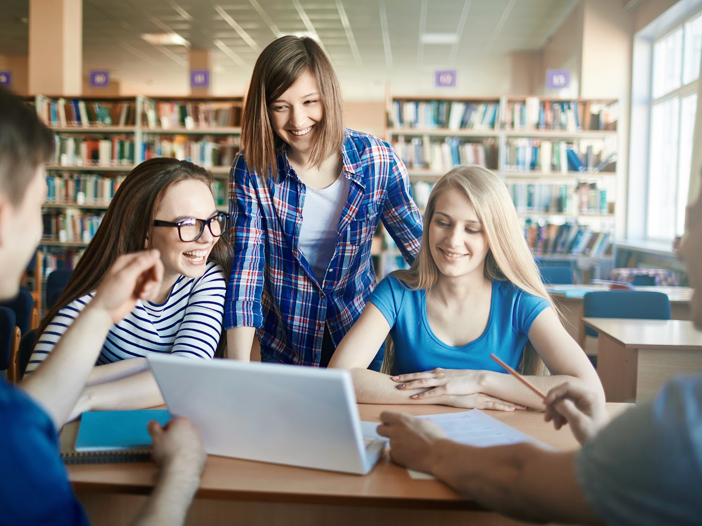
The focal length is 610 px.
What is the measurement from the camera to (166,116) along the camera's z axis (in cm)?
620

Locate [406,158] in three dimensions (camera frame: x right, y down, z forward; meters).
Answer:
(0.53, -0.99, 5.81)

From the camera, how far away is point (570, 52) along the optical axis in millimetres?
7824

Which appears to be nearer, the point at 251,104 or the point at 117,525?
the point at 117,525

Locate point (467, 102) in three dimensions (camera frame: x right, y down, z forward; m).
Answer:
(1.11, -1.53, 5.83)

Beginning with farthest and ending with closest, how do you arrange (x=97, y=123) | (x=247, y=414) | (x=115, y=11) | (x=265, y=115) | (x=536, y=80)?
(x=536, y=80), (x=115, y=11), (x=97, y=123), (x=265, y=115), (x=247, y=414)

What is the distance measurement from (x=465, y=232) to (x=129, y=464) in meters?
1.11

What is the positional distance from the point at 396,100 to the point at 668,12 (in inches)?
105

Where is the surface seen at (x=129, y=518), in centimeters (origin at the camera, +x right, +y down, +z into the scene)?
(-40, 46, 108)

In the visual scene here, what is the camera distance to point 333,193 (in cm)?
188

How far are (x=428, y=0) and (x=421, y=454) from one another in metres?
6.96

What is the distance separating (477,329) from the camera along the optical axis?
5.69 feet

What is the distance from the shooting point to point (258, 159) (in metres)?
1.80

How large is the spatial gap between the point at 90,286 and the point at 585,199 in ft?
17.4

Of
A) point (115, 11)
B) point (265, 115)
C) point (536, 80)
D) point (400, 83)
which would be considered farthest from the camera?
point (400, 83)

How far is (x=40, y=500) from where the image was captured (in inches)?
25.1

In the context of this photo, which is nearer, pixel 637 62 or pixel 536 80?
pixel 637 62

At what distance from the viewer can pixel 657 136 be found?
261 inches

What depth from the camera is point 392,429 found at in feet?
3.54

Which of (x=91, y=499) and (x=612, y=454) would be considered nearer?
(x=612, y=454)

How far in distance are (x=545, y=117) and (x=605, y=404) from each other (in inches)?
193

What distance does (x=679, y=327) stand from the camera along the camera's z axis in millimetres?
2910

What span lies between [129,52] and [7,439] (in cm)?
1017
